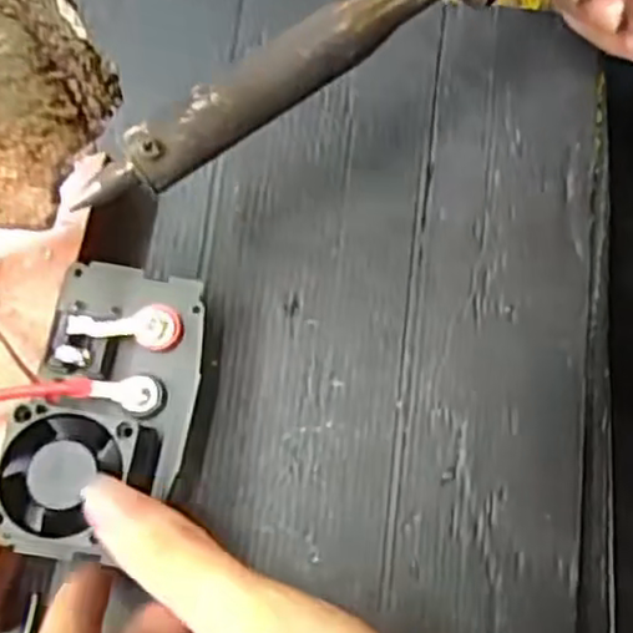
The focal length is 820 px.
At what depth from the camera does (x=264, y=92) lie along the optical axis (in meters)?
0.247

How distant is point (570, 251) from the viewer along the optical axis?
303 mm

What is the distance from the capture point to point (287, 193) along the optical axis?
0.324 meters

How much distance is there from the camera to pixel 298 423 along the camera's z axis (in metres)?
0.303

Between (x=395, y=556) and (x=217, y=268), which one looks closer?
(x=395, y=556)

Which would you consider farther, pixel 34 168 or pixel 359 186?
pixel 359 186

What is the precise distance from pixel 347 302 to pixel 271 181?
57mm

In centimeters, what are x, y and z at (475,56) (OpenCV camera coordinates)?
(6.4, -10.5, 32.6)

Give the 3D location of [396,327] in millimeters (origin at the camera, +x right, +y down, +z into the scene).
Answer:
(30, 4, 306)

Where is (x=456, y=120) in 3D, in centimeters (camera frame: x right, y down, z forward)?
(5.6, -7.8, 32.0)

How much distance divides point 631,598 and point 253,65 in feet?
0.932

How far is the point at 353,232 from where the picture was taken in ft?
1.037

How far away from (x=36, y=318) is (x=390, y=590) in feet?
0.510

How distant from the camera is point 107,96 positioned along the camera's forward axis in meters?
0.281

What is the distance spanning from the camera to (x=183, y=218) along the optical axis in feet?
1.074

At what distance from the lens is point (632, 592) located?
36.3cm

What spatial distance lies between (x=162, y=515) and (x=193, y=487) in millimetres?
67

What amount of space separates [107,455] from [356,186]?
0.132 metres

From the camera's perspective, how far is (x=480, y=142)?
315 mm
